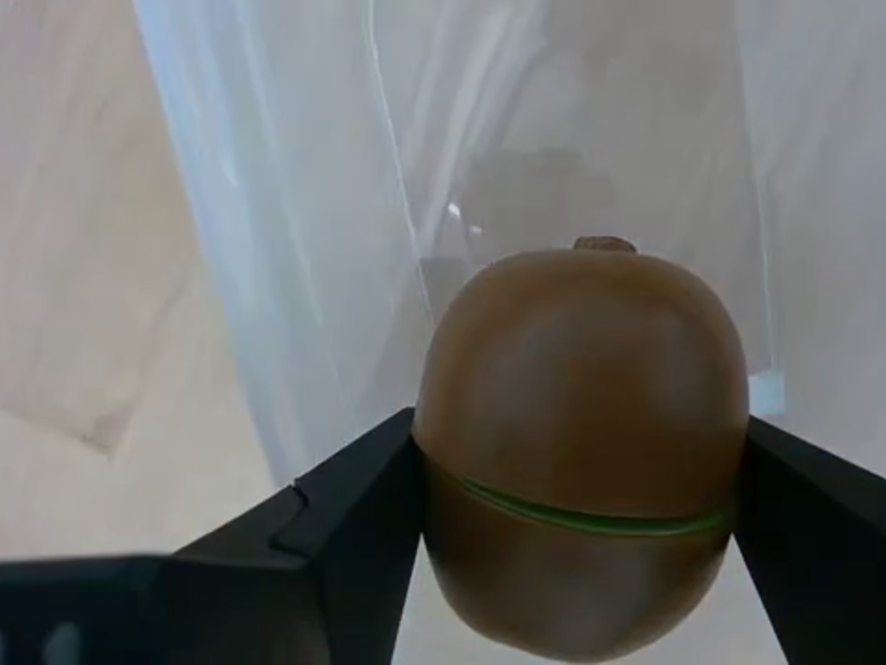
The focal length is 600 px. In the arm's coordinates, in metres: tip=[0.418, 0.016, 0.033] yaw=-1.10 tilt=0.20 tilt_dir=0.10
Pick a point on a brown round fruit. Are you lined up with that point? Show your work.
Brown round fruit: pixel (582, 444)
Going straight down, the gripper lands at: (582, 442)
Offset right in the image ≈ -0.005 m
Offset up in the image ≈ 0.009 m
Image right, in the arm's axes = (cos(yaw), sin(yaw)) = (cos(-1.10), sin(-1.10)) = (0.454, -0.891)
Image up, in the arm's axes = (-sin(yaw), cos(yaw)) = (0.891, 0.454)
Move = offset right × image right + offset up × image up = -0.005 × (0.454, -0.891) + 0.009 × (0.891, 0.454) = (0.006, 0.009) m
Goal = tip + move = (0.418, 0.016) + (0.006, 0.009) = (0.424, 0.025) m
Distance to move = √(0.006² + 0.009²) = 0.011 m
Lined up (within 0.02 m)? 0.011 < 0.02, so yes
